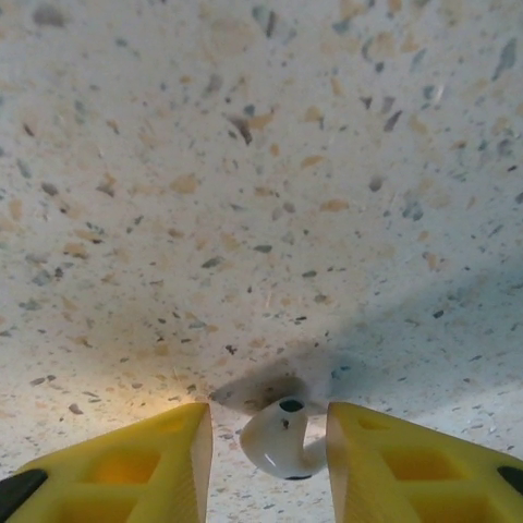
Euclidean distance to the loose earbud seen at (282,437) from fingertips: 0.005 m
